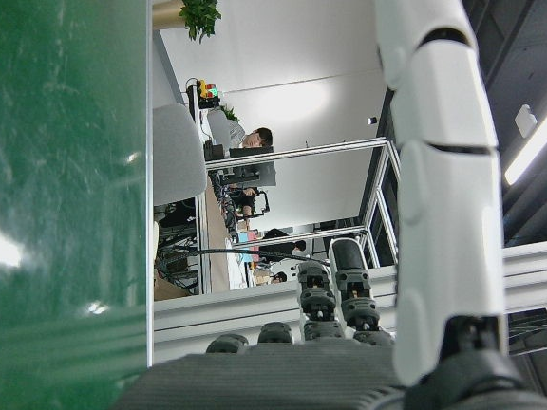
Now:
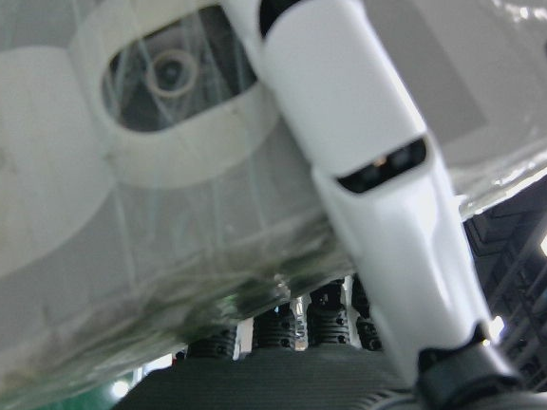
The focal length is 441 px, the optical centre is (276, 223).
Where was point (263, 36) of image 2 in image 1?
moved
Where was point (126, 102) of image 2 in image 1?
out of view
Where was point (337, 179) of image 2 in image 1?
moved
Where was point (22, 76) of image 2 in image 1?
out of view
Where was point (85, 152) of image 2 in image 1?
out of view
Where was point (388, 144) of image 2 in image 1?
moved
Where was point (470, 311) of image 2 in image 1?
moved
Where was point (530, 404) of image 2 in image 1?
on the gripper
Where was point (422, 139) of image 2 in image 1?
moved
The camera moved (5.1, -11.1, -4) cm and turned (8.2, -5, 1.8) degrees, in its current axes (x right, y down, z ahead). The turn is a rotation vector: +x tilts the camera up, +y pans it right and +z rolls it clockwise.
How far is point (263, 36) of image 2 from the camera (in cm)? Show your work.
In image 1: it moved, so can't triangulate
Depth by eye ≈ 7.9 cm
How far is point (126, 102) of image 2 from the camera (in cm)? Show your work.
In image 1: out of view, so can't triangulate
Depth by eye ≈ 9.8 cm
